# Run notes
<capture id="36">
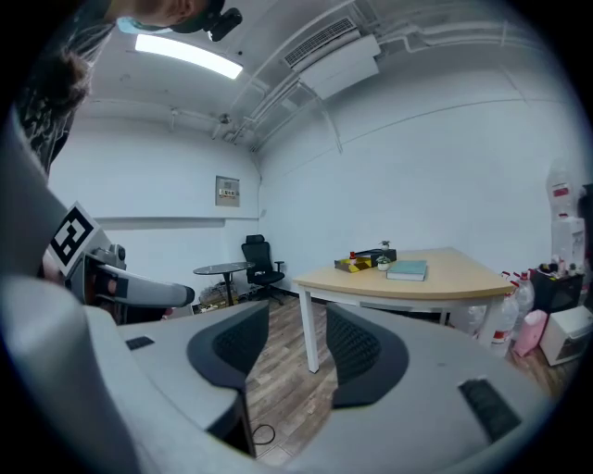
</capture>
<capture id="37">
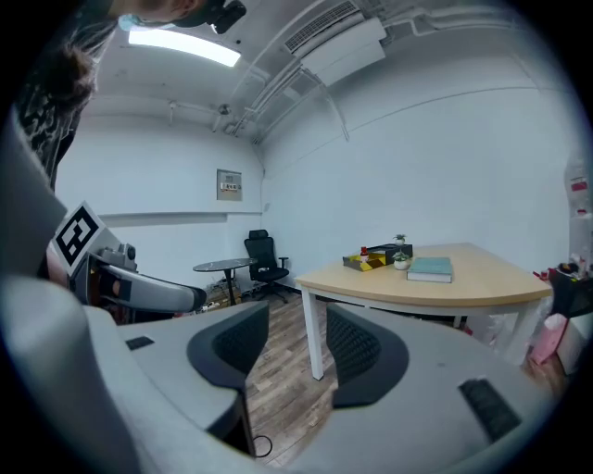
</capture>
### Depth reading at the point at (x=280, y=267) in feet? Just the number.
7.7

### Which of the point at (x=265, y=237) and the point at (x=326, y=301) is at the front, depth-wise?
point at (x=326, y=301)

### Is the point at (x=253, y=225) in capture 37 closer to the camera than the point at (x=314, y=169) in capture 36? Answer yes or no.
No

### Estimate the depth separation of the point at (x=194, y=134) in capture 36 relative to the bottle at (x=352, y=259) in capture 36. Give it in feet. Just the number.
3.3

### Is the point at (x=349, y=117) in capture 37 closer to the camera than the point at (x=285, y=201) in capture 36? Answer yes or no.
Yes

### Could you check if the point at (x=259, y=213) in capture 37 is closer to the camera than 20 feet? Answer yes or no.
Yes

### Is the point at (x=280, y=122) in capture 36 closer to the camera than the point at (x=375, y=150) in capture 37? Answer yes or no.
No

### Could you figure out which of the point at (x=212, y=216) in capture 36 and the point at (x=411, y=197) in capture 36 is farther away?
point at (x=212, y=216) in capture 36

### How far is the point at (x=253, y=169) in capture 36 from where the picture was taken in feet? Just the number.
9.1

